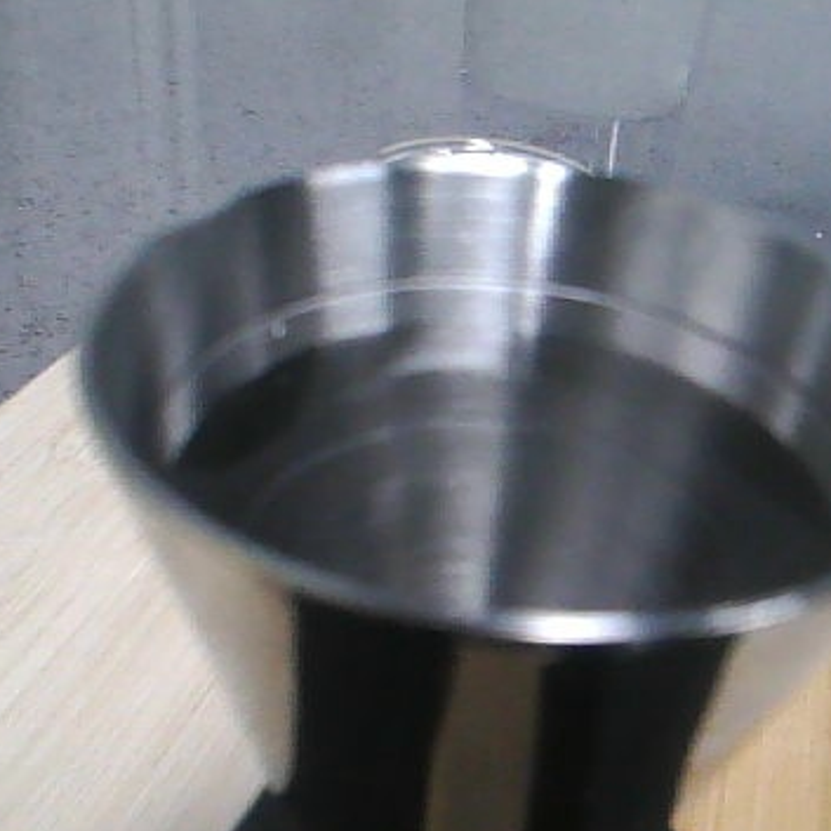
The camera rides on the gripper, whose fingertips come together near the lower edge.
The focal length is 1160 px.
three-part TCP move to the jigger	1 centimeter to the right; 4 centimeters up; 0 centimeters forward
